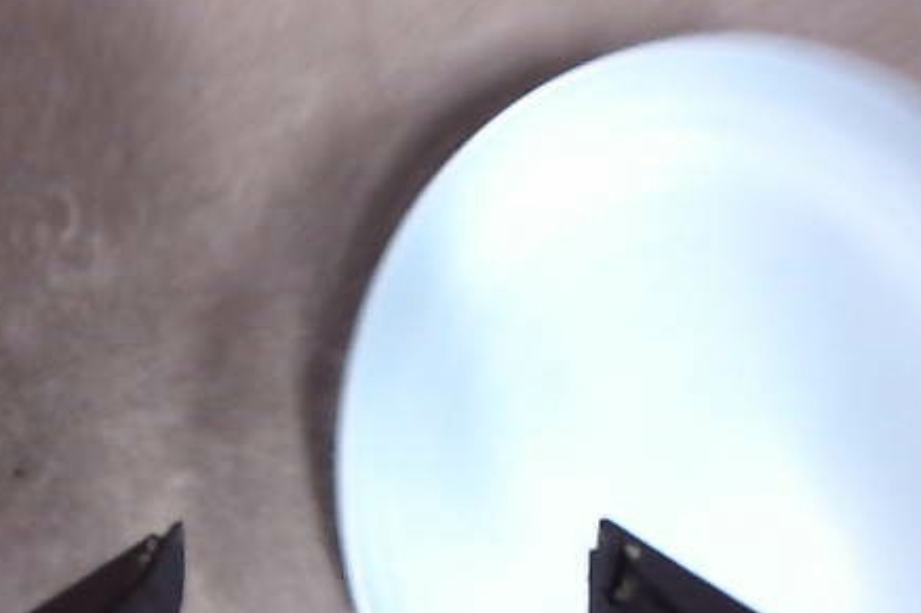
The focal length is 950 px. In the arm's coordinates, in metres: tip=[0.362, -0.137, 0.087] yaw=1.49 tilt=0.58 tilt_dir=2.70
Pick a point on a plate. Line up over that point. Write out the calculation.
Plate: at (713, 302)
Spot straight below the gripper: (309, 549)
Gap right in the picture ~ 0.100 m
Gap up in the picture ~ 0.059 m
Picture right, in the arm's axes = (cos(yaw), sin(yaw)) = (cos(1.49), sin(1.49)) = (0.081, 0.997)
Picture up, in the arm's axes = (-sin(yaw), cos(yaw)) = (-0.997, 0.081)
Move = gap right * picture right + gap up * picture up = 0.100 * (0.081, 0.997) + 0.059 * (-0.997, 0.081) = (-0.051, 0.104) m
Target = tip + move = (0.362, -0.137) + (-0.051, 0.104) = (0.311, -0.033) m
Distance to move = sqrt((-0.051)**2 + 0.104**2) = 0.116 m
Lined up before the move (within 0.02 m)? 0.116 >= 0.02, so no
